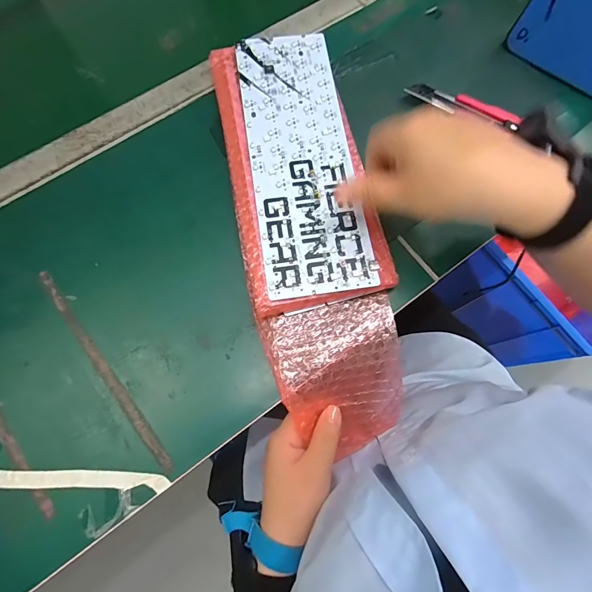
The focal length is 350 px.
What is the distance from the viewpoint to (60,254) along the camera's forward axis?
1.048 feet

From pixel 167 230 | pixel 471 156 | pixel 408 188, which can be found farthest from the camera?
pixel 167 230

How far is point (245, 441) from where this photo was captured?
47.3cm

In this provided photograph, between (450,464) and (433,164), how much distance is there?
18.6 centimetres

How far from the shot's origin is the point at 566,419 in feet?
0.623

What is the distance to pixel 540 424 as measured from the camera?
19.5 cm

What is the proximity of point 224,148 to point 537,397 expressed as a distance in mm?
329

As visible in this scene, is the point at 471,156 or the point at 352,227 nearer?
the point at 471,156

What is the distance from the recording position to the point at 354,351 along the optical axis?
0.297 metres

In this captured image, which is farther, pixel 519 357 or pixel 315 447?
pixel 519 357

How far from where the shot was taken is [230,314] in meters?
0.308

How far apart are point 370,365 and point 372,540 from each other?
0.136 m

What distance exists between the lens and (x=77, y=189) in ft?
1.094

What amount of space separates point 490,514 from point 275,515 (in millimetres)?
170

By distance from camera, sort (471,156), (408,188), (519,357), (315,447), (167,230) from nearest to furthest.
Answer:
(471,156)
(408,188)
(315,447)
(167,230)
(519,357)

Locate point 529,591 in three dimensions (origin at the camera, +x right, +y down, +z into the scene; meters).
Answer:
(0.100, 0.127, 0.151)

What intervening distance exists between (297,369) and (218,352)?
6.9 cm

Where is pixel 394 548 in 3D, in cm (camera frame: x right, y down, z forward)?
(5.0, 12.9, 18.0)

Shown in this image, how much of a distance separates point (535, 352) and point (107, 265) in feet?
2.868

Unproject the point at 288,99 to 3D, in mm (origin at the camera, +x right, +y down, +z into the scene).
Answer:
(-8, -193, 347)

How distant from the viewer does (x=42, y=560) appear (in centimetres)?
25.4

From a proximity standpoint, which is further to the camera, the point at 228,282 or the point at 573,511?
the point at 228,282

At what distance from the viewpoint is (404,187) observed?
248 millimetres
